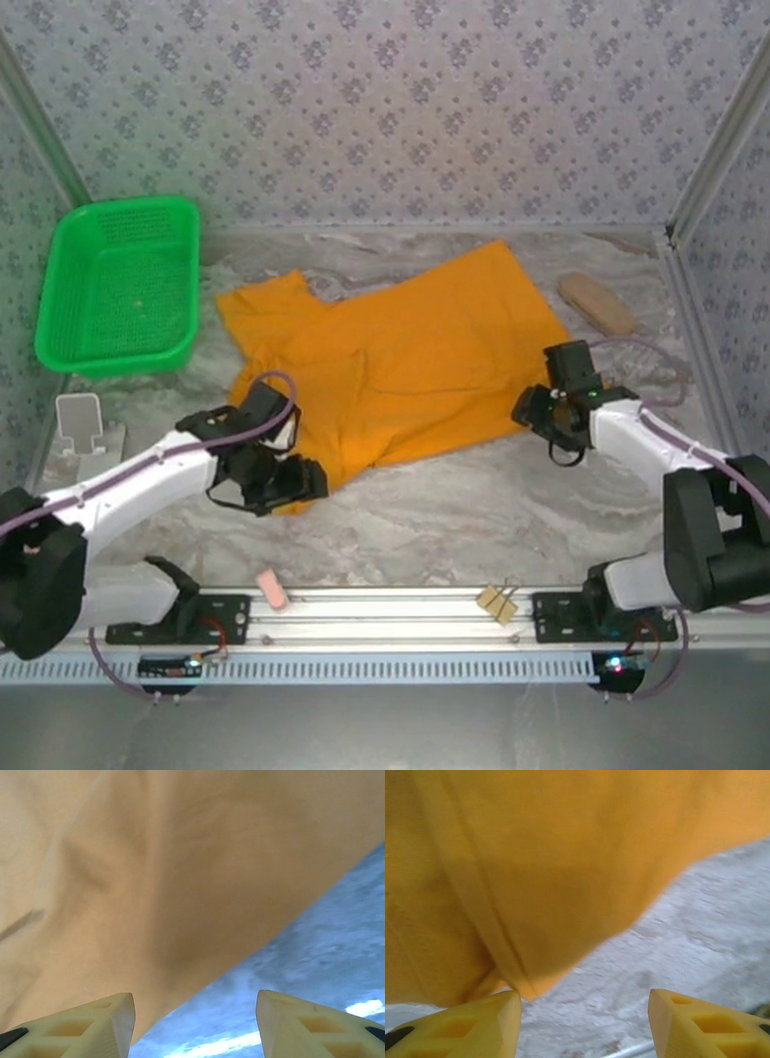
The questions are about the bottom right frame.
Operator: Does aligning the hand with the t-shirt at (535,860) involve moving right?
Robot: no
Operator: how far do I still have to push forward to be even with the t-shirt at (535,860)
(in centimetres)
Robot: 0.8 cm
Operator: Seen from my wrist camera, is the t-shirt at (535,860) above or below my line, and how far? (in centimetres)
Robot: 5.5 cm up
